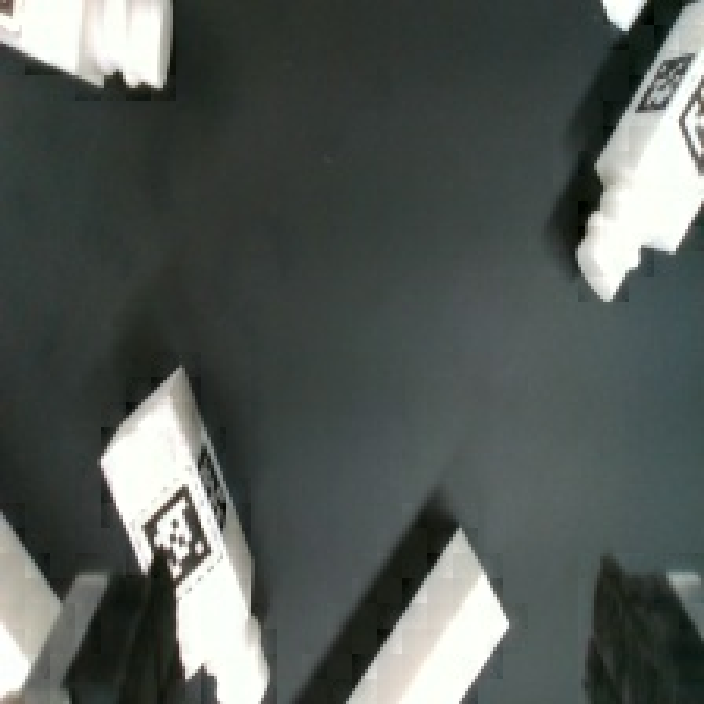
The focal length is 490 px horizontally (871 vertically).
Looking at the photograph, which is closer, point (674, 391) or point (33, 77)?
point (33, 77)

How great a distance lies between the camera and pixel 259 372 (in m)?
0.23

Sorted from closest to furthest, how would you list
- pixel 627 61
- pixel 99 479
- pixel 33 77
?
pixel 33 77, pixel 99 479, pixel 627 61

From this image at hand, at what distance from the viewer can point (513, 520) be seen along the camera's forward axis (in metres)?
0.26

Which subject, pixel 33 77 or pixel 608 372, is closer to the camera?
pixel 33 77

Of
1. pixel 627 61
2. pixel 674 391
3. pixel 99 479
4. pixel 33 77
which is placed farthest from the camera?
pixel 674 391

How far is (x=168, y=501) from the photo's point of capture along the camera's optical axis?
0.20 metres

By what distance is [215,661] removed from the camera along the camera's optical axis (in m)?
0.22

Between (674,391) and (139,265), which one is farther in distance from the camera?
(674,391)

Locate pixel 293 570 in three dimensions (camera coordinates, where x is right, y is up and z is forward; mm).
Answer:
(-31, -61, 241)

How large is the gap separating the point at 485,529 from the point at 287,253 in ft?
0.42

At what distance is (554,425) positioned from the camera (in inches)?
10.10

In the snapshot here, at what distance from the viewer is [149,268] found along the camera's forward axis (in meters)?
0.21

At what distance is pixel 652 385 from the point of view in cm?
26.4

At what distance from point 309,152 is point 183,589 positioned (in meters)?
0.12

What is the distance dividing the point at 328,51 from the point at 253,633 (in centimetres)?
15.0

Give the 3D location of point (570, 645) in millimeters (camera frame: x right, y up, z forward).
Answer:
(116, -92, 272)

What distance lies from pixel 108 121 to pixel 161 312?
0.160 ft

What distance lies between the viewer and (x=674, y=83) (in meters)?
0.22

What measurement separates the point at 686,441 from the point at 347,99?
0.693ft

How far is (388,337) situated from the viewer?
23.7 centimetres

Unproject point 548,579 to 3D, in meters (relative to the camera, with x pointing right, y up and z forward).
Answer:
(0.102, -0.070, 0.265)

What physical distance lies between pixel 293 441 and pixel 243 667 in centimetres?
6.0
